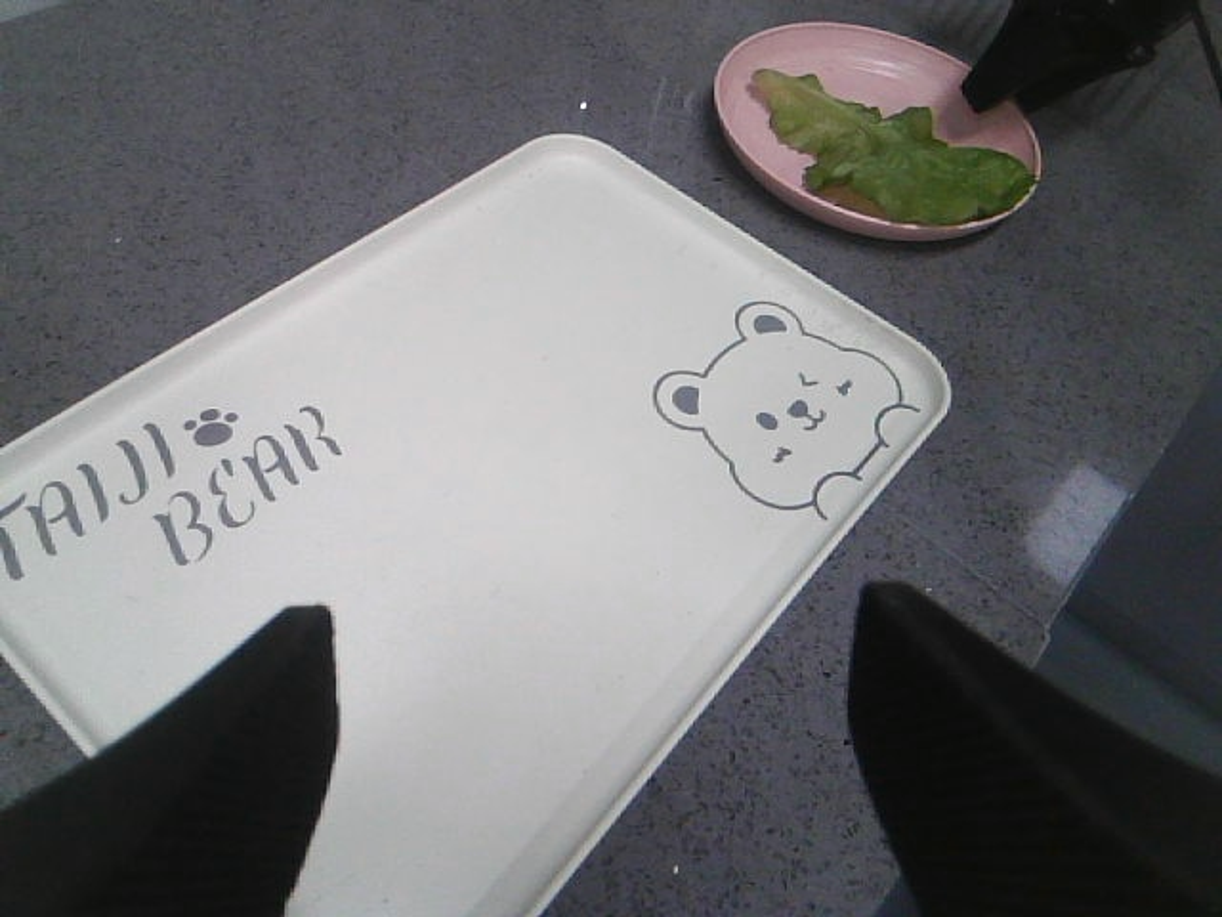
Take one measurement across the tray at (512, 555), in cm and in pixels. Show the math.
Actual size ≈ 26.5 cm
Opposite edges: (224, 321), (700, 708)
Size in pixels = √((700 − 224)² + (708 − 321)²) = 613 px
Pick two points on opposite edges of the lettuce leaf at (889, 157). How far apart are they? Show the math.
Actual size ≈ 15.2 cm
Opposite edges: (769, 123), (1022, 196)
Size in pixels = √((1022 − 769)² + (196 − 123)²) = 263 px
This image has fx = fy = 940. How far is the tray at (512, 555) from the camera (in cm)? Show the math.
Distance from the camera = focal length × actual size / size in pixels = 940 × 26.5 / 613 = 40.6 cm
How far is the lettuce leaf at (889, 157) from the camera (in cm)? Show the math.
Distance from the camera = focal length × actual size / size in pixels = 940 × 15.2 / 263 = 54.3 cm
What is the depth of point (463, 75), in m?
0.588
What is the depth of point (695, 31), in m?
0.652
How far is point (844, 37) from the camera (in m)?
0.627
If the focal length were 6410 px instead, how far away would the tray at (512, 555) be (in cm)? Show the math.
Distance from the camera = focal length × actual size / size in pixels = 6410 × 26.5 / 613 = 277.1 cm
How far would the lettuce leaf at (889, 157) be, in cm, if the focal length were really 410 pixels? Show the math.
Distance from the camera = focal length × actual size / size in pixels = 410 × 15.2 / 263 = 23.7 cm
